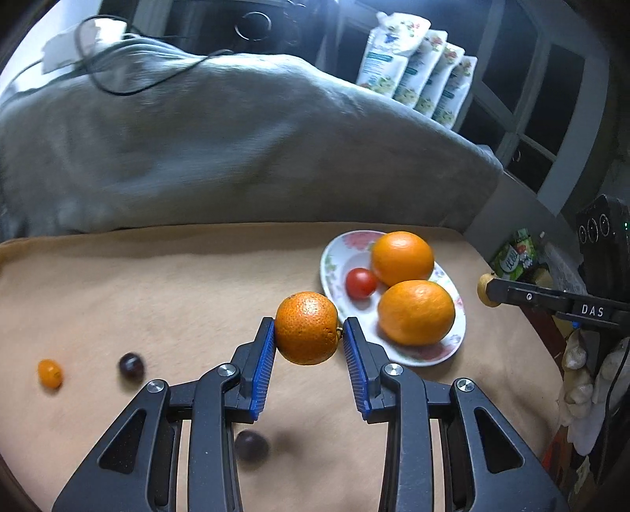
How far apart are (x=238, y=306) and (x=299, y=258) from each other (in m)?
0.092

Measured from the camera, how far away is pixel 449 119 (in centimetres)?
42.6

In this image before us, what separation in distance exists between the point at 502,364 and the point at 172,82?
0.474 metres

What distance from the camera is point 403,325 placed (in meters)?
0.182

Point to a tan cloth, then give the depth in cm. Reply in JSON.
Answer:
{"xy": [165, 276], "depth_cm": 20.4}

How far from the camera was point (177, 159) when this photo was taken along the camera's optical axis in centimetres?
18.1

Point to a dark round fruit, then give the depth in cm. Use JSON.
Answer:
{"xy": [131, 365], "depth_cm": 12.7}

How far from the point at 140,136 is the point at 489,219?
2.188 feet

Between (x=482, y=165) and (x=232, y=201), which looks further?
(x=482, y=165)

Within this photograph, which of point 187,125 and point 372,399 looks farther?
point 187,125

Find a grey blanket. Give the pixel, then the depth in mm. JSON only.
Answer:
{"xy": [221, 142], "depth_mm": 189}

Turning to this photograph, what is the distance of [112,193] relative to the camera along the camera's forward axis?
0.167m

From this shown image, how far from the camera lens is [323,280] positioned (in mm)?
217

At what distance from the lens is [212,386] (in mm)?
68

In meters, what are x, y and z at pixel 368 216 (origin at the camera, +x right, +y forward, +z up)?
(0.082, 0.331, 0.063)

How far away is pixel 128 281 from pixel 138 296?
23mm

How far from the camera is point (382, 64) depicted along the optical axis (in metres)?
0.330

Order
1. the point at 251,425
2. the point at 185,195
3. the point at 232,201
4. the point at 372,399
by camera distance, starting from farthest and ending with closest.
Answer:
1. the point at 232,201
2. the point at 185,195
3. the point at 251,425
4. the point at 372,399

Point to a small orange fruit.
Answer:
(50, 373)

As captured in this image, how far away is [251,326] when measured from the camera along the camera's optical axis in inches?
7.78

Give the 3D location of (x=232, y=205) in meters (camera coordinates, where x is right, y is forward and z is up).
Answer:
(-0.078, 0.231, 0.057)
